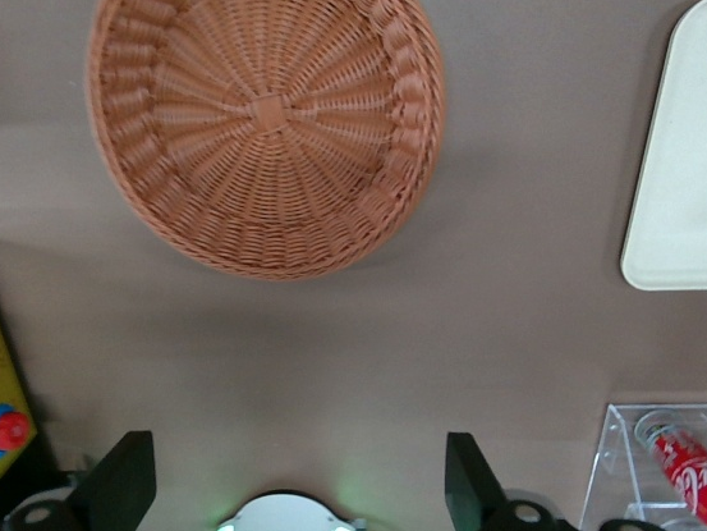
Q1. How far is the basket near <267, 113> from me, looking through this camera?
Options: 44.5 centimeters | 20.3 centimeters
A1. 44.5 centimeters

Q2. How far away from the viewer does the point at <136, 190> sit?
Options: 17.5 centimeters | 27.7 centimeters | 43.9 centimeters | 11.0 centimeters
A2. 43.9 centimeters

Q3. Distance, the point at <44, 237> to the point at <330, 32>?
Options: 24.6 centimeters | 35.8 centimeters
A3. 35.8 centimeters

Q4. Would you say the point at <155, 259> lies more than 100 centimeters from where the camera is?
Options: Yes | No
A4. No

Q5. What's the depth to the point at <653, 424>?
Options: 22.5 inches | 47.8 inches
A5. 22.5 inches

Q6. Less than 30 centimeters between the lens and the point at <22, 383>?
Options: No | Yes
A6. No

